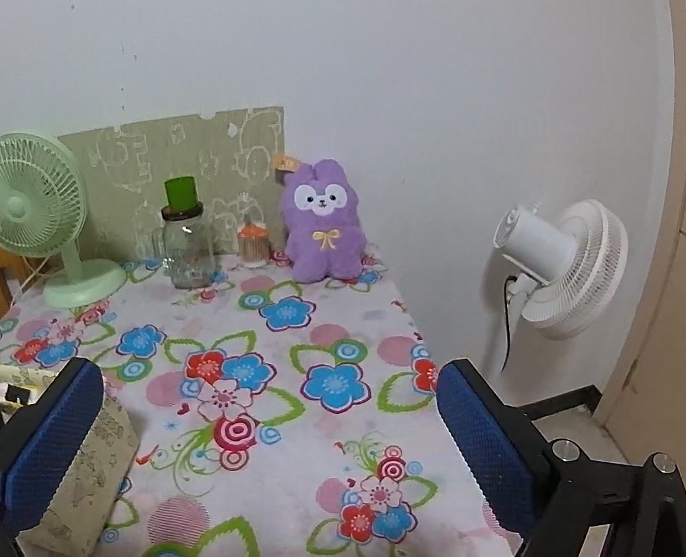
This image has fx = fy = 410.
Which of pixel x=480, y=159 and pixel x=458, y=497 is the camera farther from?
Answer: Pixel x=480, y=159
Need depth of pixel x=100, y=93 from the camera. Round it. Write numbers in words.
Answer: Sixty-one centimetres
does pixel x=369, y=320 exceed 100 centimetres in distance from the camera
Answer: Nope
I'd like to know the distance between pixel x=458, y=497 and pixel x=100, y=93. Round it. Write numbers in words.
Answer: Eighty-four centimetres
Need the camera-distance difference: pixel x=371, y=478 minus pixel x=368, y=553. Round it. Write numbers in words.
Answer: Seven centimetres
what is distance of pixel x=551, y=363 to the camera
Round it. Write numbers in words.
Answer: One hundred seventeen centimetres
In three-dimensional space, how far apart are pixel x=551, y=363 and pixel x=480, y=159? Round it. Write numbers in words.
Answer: Seventy-four centimetres
